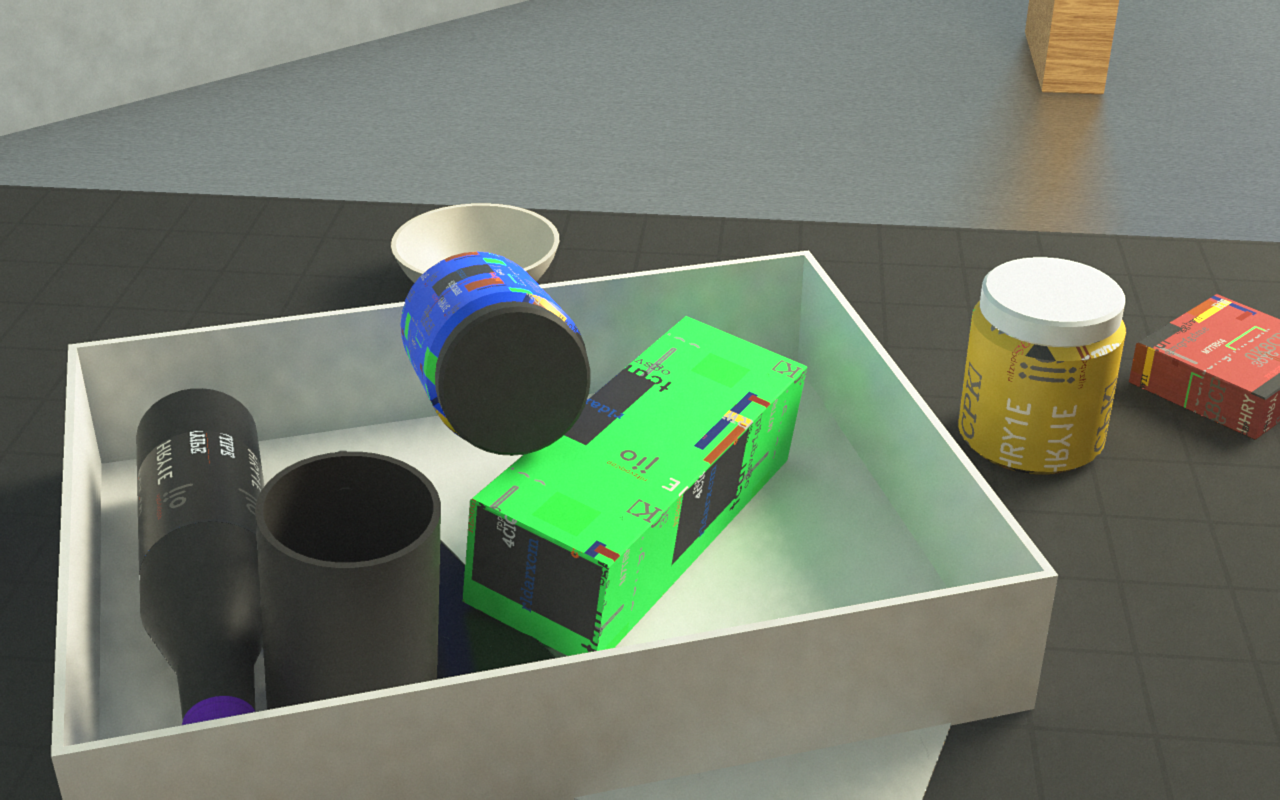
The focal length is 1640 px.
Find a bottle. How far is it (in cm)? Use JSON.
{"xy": [201, 547], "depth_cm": 71.5}
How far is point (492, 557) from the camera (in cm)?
73.3
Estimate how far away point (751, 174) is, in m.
3.072
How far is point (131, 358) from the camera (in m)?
0.845
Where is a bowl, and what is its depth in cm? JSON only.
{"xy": [476, 234], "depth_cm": 106.6}
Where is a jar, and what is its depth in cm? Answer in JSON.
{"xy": [1042, 365], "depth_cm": 82.9}
